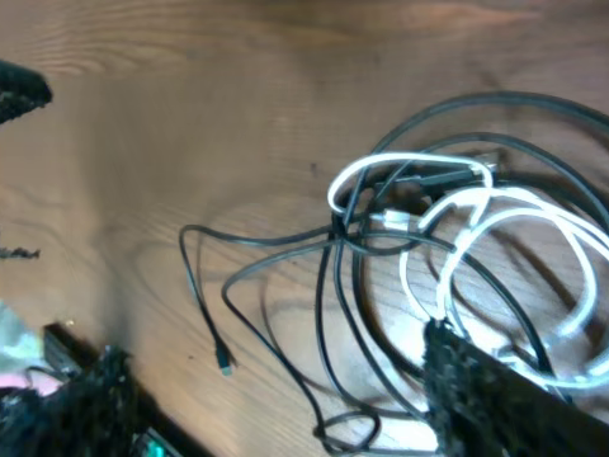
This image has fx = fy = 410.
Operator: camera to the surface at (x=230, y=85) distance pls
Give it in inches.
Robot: 13.5 in
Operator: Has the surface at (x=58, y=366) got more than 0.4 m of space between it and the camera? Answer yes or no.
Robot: Yes
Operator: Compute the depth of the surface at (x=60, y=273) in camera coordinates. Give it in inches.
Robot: 23.5 in
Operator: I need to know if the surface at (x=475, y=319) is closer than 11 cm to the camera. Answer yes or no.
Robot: No
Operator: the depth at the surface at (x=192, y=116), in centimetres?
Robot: 37.8 cm
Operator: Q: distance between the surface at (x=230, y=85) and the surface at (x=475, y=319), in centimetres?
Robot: 25.6 cm
